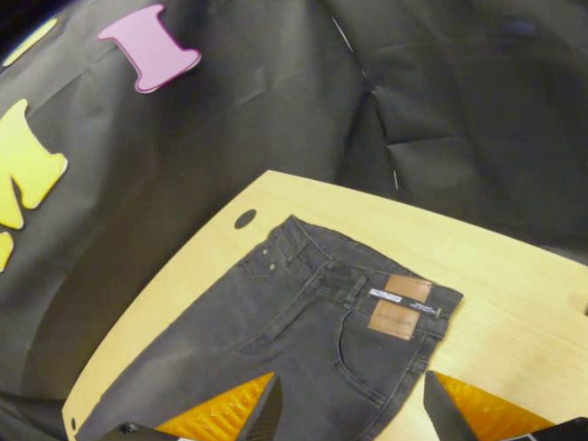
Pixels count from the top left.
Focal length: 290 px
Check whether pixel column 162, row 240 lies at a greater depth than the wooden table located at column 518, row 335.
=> Yes
